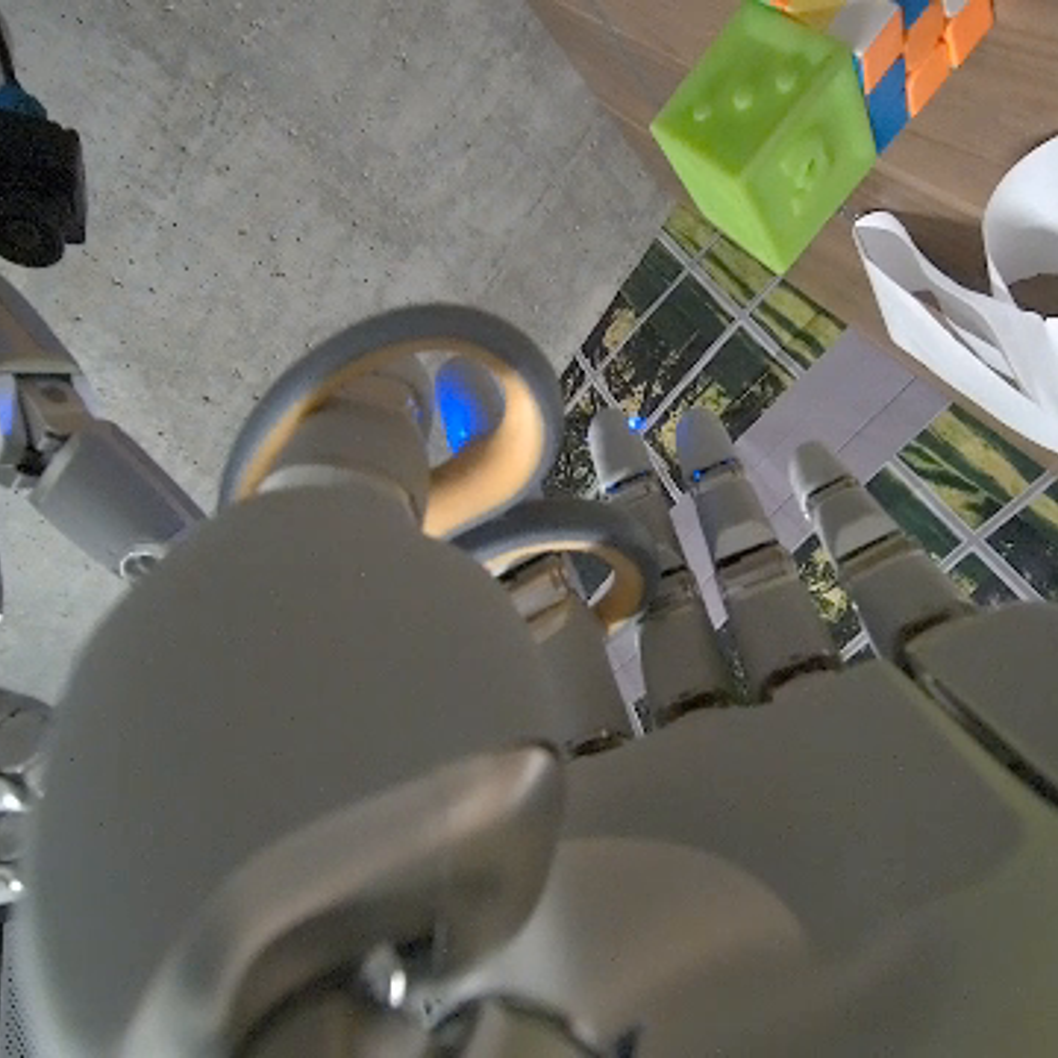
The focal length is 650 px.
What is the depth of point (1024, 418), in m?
0.41
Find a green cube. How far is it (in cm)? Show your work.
Location: (762, 127)
Endpoints: (696, 66), (851, 193)
Size in pixels = √((851 - 696)² + (193 - 66)²) = 200 px
Physical size ≈ 7.5 cm
Depth = focal length · physical size / size in pixels = 650 · 7.5 / 200 = 24.4 cm
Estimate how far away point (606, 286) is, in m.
1.03
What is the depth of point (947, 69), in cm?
24.9
